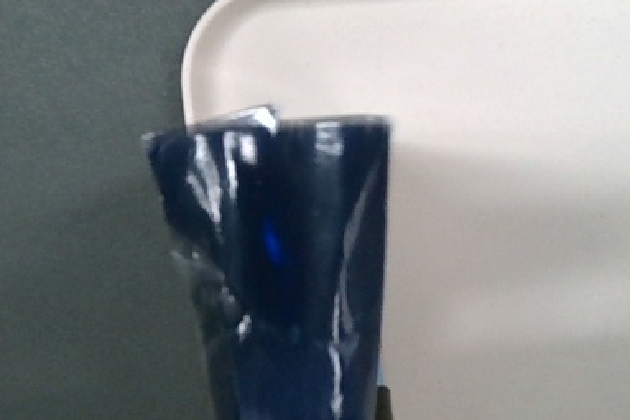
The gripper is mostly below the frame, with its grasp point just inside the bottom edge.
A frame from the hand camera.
(1) From the wrist camera view, is the tray at [611, 216] on the gripper's left side? Write 1 for yes and 0 for no.
Solution: 0
(2) Along the approach axis only, how far from the fingertips to the tray at [611, 216]? Roughly is fine.
Solution: 0.06 m
(3) What's the distance from the claw tips to the box at [290, 297]? Roughly is fine.
Solution: 0.06 m
